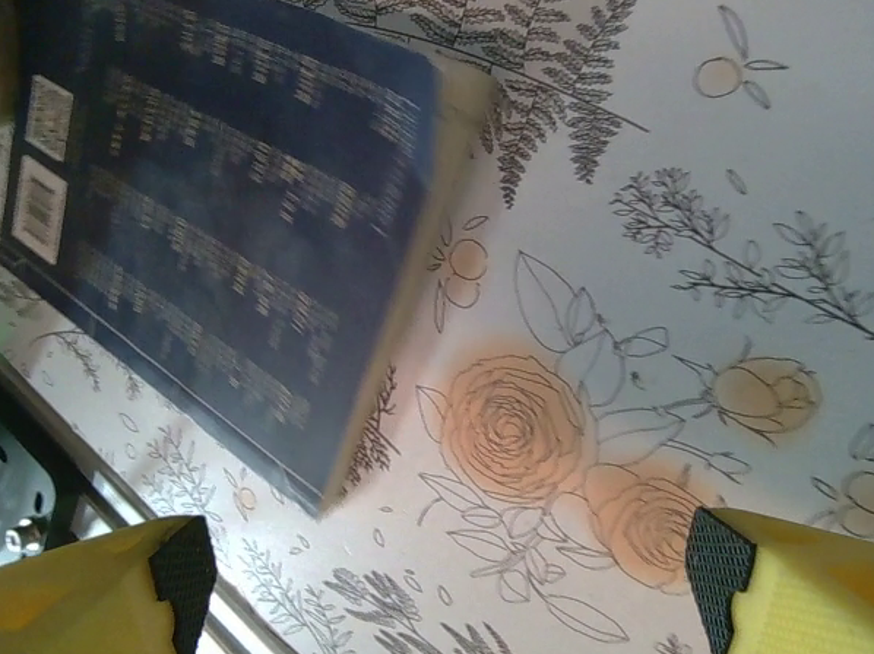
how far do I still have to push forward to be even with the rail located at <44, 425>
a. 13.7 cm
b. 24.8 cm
a
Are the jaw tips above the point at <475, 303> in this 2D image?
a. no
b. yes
a
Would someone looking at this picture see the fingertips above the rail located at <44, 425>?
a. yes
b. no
b
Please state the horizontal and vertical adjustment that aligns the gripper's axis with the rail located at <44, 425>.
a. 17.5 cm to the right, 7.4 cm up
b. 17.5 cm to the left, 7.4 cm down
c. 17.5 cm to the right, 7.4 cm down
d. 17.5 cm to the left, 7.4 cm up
b
